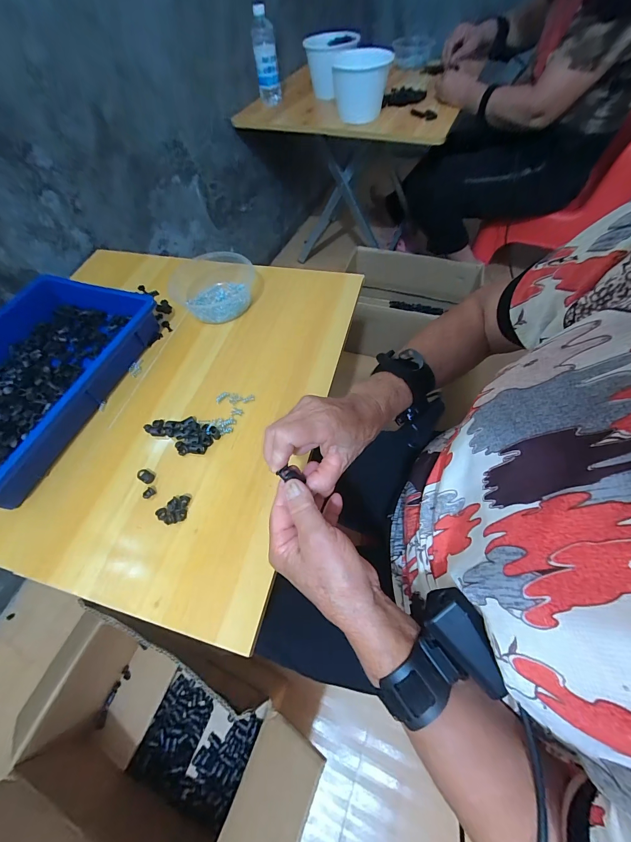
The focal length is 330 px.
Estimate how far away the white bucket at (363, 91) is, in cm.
89.1
